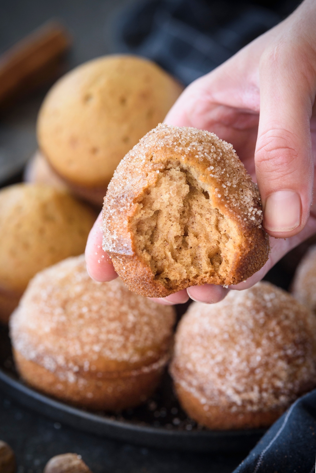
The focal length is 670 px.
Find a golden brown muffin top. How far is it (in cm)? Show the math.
Position in the image: (88, 323)
Edges: (16, 310), (171, 335)
Apparent size = √((171 - 16)² + (335 - 310)²) = 157 px
Real size ≈ 7.2 cm
Depth = focal length × real size / apparent size = 670 × 7.2 / 157 = 30.7 cm
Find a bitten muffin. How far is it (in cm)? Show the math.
Position in the image: (182, 213)
Edges: (158, 125), (202, 283)
Apparent size = √((202 - 158)² + (283 - 125)²) = 164 px
Real size ≈ 5.6 cm
Depth = focal length × real size / apparent size = 670 × 5.6 / 164 = 22.9 cm
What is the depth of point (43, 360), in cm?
30.5
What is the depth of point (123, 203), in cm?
22.9
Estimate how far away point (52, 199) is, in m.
0.374
